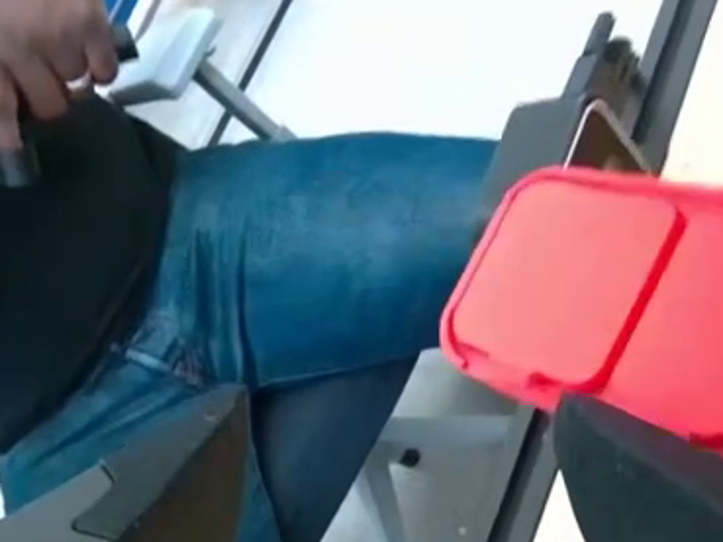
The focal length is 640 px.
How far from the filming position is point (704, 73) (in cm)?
21.8

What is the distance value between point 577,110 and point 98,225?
49.3 cm

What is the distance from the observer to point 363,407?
2.014ft

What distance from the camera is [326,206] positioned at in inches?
21.31

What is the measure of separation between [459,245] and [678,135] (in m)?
0.283

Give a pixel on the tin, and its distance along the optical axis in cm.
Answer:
(659, 314), 10.5 cm

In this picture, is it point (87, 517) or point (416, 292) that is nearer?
point (87, 517)

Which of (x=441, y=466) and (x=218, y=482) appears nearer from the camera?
(x=218, y=482)

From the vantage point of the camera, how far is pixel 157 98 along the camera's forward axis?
647 mm

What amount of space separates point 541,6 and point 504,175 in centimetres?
139.4

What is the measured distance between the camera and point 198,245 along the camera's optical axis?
591 millimetres

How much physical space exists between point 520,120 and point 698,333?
0.099m

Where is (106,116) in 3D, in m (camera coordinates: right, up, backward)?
(-0.247, 0.149, -0.619)

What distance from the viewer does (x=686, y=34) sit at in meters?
0.230

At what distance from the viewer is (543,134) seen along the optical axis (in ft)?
0.577

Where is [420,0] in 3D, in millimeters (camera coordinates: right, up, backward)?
(155, 718, -1741)

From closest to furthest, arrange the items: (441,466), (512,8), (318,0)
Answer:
(441,466) → (512,8) → (318,0)

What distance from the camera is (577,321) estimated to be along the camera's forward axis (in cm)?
11.2
